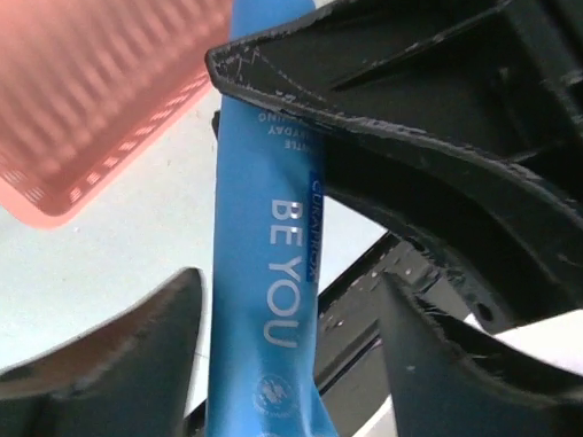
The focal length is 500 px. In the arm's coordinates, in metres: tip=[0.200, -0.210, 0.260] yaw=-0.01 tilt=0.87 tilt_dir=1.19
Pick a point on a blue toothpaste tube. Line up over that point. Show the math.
Blue toothpaste tube: pixel (269, 424)
Where the gripper would land: (289, 282)
Error right in the image ≈ -0.014 m
Error up in the image ≈ -0.033 m
Image right, in the arm's axes = (cos(yaw), sin(yaw)) = (cos(-0.01), sin(-0.01)) = (1.000, -0.010)
Image up, in the arm's axes = (-sin(yaw), cos(yaw)) = (0.010, 1.000)
Move = error right · image right + error up · image up = -0.014 · (1.000, -0.010) + (-0.033) · (0.010, 1.000) = (-0.014, -0.033) m
Goal = tip + move = (0.200, -0.210) + (-0.014, -0.033) = (0.186, -0.243) m
Length of the move = √((-0.014)² + (-0.033)²) = 0.036 m
Lined up already (within 0.02 m)? 0.036 ≥ 0.02, so no
